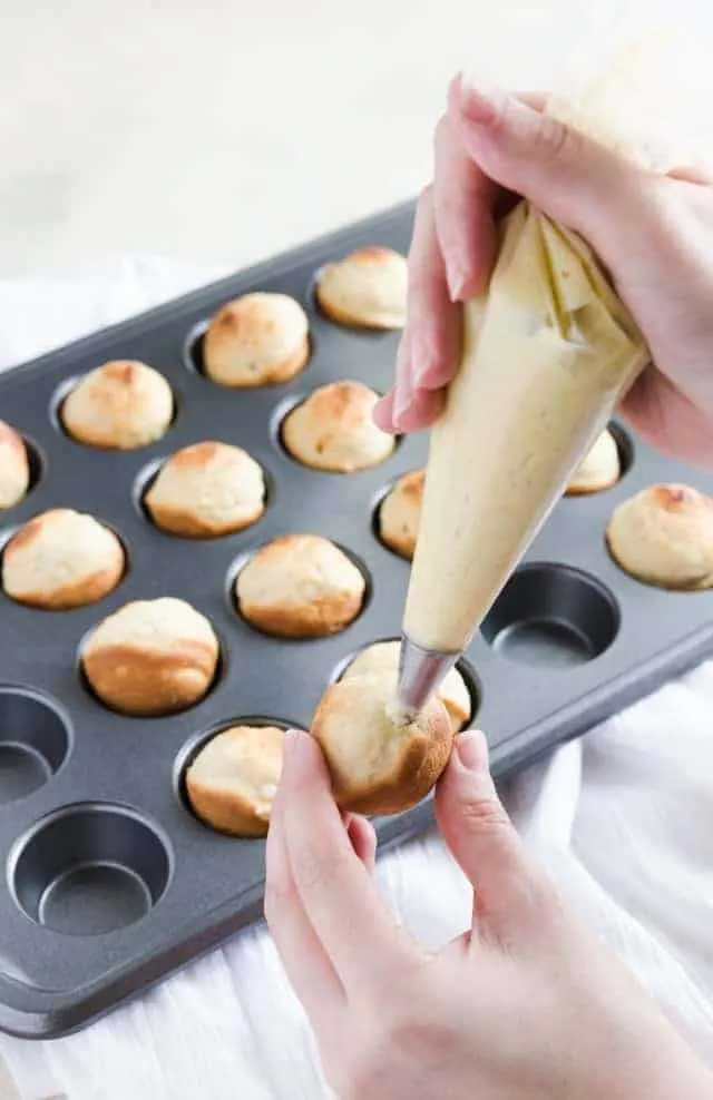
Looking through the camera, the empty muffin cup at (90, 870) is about 74.0 cm away.
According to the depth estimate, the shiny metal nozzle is 59.0 cm from the camera.
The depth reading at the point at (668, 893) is 71.5 cm.
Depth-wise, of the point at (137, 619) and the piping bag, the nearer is the piping bag.
